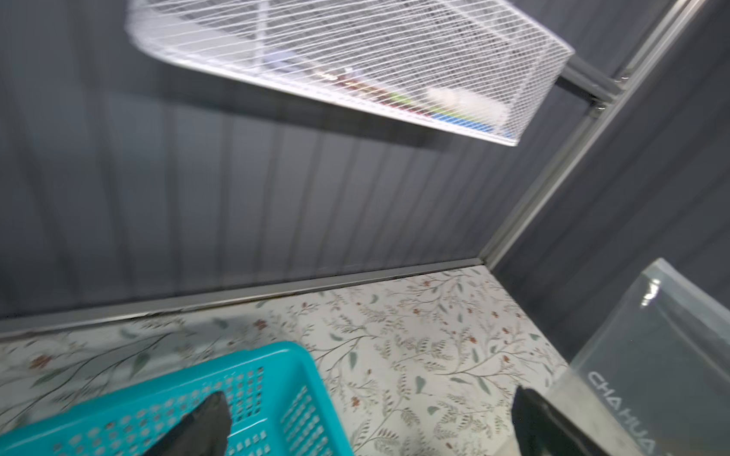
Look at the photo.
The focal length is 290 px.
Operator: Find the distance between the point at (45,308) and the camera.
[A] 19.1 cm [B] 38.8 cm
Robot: B
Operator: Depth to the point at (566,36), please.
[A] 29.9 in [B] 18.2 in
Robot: B
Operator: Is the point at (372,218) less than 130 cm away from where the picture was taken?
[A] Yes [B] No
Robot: A
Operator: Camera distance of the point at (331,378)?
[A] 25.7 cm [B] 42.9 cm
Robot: B
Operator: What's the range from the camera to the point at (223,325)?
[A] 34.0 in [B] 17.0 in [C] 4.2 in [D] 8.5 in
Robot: B
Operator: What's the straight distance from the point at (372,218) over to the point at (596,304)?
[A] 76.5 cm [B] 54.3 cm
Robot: B
